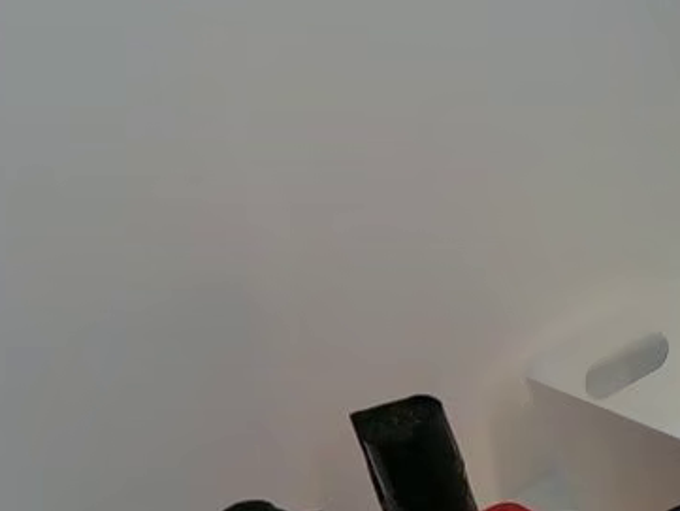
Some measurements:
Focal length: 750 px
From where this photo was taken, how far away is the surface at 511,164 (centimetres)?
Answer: approximately 52.9 cm
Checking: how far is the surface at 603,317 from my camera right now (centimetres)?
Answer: approximately 57.8 cm
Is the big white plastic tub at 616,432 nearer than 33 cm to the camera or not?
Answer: no
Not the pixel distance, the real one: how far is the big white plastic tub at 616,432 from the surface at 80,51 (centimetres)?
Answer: approximately 37.5 cm
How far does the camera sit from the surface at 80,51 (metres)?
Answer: approximately 0.408 m
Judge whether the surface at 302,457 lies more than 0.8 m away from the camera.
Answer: no
